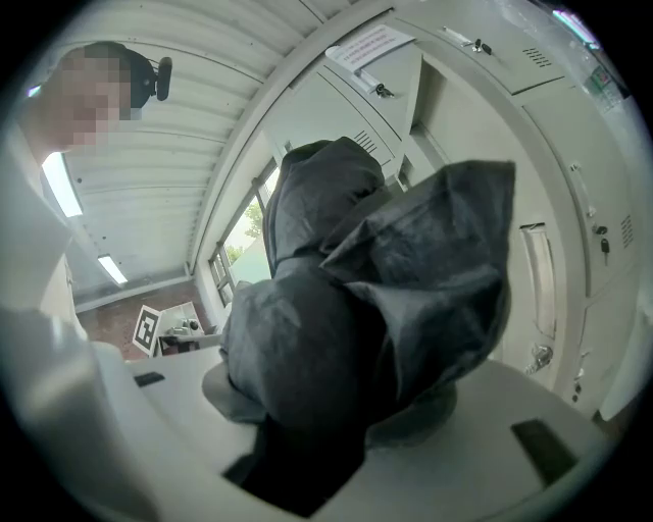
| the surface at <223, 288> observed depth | 302 cm. |
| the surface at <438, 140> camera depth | 12 cm. |
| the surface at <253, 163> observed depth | 141 cm. |
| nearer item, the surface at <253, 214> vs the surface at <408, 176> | The surface at <408, 176>. |
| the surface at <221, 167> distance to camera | 133 cm. |
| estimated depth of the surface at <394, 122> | 24 cm. |
